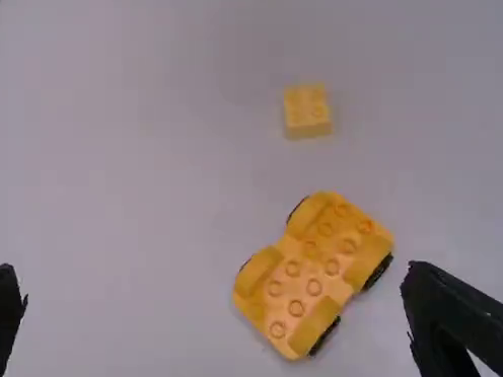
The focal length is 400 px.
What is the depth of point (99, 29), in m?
0.44
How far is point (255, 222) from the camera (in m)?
0.28
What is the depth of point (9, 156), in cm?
37.4
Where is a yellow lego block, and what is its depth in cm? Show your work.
Position in the image: (294, 289)
Endpoints: (259, 332), (361, 212)
Size in pixels = √((361 − 259)² + (332 − 212)²) = 157 px
Real size ≈ 9.3 cm
Depth = focal length × real size / size in pixels = 400 × 9.3 / 157 = 23.7 cm
